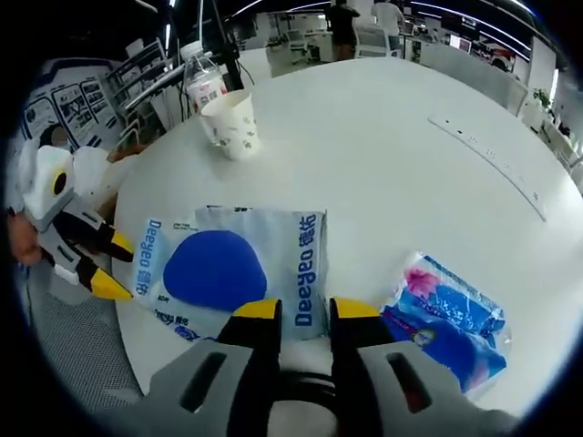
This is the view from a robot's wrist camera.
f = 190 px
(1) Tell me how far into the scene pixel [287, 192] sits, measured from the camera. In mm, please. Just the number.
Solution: 200
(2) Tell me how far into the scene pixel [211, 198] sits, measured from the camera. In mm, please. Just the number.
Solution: 214
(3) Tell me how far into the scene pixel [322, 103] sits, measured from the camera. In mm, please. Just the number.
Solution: 316
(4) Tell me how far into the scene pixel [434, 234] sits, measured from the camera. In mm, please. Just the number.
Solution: 148
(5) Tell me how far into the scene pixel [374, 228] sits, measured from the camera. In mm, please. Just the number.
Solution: 162
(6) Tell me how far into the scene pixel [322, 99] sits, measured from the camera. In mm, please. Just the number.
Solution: 327
